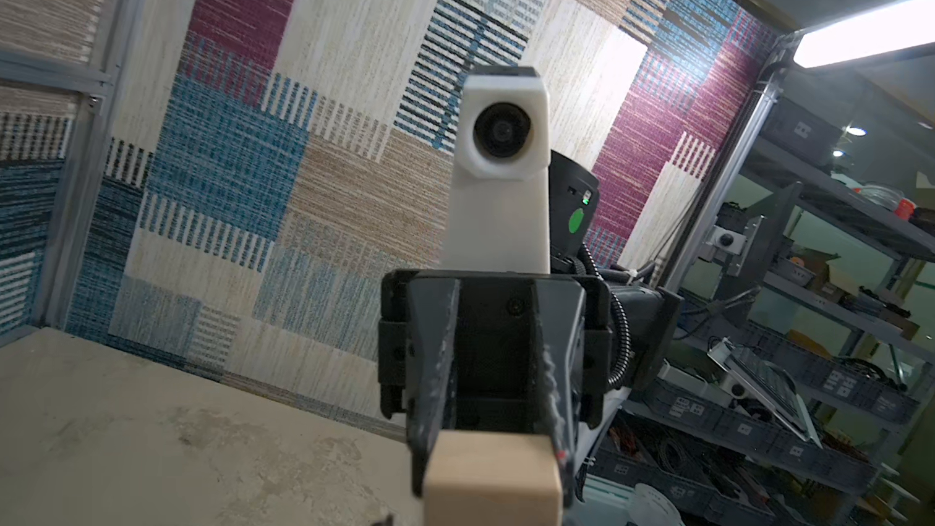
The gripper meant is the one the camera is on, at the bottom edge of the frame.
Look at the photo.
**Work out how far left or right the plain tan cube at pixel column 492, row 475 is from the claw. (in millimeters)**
4 mm right

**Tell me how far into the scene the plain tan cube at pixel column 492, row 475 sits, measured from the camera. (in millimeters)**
89 mm

